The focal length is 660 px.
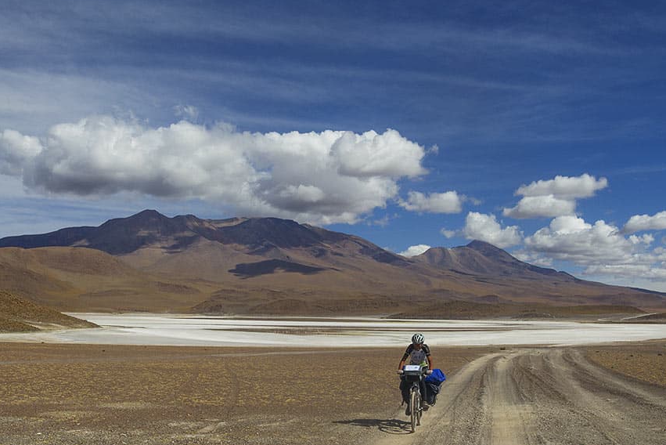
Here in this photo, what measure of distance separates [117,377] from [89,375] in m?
1.48

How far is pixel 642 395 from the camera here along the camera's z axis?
22.4 meters

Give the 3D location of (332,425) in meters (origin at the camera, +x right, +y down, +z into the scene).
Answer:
(-0.02, 4.91, 15.80)

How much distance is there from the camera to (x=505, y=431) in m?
14.9

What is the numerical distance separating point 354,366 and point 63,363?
15899mm

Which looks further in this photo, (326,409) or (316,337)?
(316,337)

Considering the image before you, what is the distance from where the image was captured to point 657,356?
4456 cm

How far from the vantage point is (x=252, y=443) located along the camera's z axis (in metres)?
13.4

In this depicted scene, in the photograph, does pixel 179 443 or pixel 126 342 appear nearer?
pixel 179 443

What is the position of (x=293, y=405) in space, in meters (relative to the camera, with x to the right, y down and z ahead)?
(-1.20, 5.49, 19.56)

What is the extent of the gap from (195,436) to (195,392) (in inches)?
351

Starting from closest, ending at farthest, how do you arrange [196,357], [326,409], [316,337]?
[326,409] → [196,357] → [316,337]

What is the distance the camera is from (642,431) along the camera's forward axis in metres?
15.2

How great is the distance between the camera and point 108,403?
19.5 metres

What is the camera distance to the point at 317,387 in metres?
24.8

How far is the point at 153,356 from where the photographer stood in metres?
42.5

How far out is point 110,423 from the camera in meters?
15.8

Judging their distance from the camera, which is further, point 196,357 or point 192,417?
point 196,357

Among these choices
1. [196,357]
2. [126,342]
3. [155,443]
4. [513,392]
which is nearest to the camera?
[155,443]

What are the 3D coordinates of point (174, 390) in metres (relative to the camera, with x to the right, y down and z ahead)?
(-5.61, 5.97, 23.06)

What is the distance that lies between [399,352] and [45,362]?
25937 millimetres

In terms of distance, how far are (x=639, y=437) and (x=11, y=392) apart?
62.3 ft

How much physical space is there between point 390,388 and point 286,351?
2654 cm
